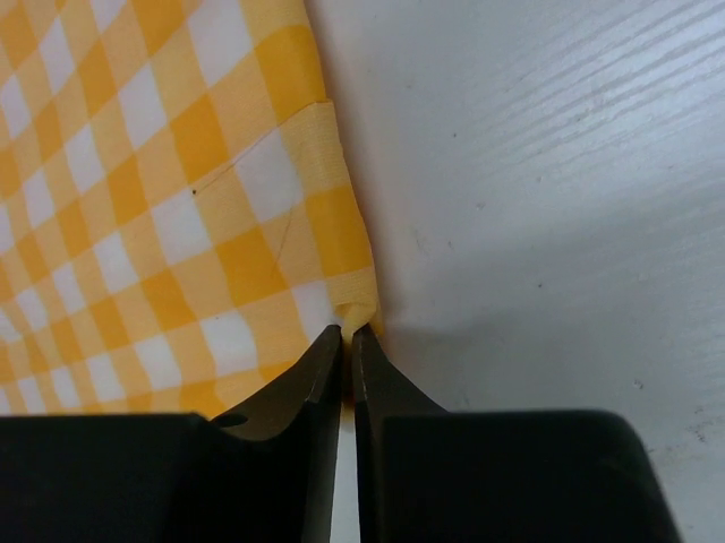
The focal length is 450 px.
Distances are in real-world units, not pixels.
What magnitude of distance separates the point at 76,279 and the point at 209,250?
12.2 cm

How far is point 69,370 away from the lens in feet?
0.918

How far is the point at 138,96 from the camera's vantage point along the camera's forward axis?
19.0 cm

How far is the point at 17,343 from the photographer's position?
0.315 meters

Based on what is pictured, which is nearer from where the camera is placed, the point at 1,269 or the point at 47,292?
the point at 47,292

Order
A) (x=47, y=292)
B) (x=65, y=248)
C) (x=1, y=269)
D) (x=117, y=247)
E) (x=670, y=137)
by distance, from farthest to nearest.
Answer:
(x=1, y=269) → (x=47, y=292) → (x=65, y=248) → (x=117, y=247) → (x=670, y=137)

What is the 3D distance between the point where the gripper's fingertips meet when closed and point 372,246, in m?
0.030

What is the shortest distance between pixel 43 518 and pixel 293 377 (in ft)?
0.225

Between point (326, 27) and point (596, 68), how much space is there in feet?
0.274

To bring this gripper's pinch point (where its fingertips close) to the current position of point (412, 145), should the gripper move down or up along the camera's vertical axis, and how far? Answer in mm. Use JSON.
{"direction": "up", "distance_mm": 60}

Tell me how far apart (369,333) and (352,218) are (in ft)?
0.130

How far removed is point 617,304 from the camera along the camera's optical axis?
0.390ft

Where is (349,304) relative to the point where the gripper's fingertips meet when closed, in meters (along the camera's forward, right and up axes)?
(0.000, 0.000, 0.009)

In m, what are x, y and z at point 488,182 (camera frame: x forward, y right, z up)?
(0.130, 0.036, 0.027)

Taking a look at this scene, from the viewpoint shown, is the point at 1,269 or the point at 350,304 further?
the point at 1,269

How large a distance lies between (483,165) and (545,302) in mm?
43

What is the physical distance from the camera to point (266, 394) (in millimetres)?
88

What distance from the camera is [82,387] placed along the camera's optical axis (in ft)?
0.901

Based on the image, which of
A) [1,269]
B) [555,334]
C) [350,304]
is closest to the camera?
[555,334]

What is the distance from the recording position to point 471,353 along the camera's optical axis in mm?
142

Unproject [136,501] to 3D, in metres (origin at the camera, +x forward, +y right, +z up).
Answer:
(0.030, -0.015, -0.015)

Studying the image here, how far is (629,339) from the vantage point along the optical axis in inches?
4.69

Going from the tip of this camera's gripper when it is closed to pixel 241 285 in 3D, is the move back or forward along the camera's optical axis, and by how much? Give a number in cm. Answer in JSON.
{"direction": "forward", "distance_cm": 3.1}

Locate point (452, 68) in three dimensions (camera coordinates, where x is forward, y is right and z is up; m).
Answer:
(0.129, 0.025, 0.060)

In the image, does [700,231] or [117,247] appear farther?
[117,247]

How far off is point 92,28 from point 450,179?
0.176 m

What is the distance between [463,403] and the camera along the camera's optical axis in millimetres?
147
